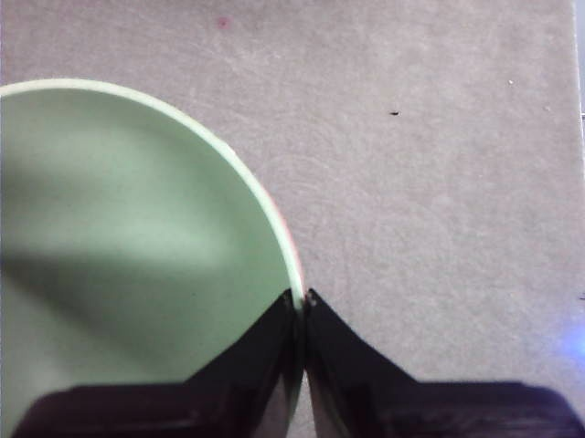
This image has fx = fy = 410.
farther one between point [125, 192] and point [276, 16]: point [276, 16]
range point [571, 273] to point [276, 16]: 26.2 cm
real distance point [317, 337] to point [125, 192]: 9.3 cm
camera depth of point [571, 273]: 26.0 cm
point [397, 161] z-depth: 27.5 cm
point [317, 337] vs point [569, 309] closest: point [317, 337]
